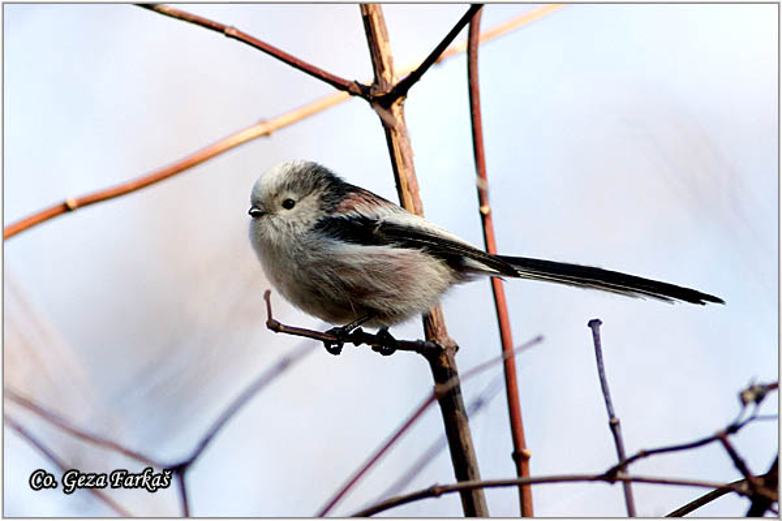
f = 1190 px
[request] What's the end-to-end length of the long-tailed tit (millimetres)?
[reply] 152
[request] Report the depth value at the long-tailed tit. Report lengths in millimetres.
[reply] 386
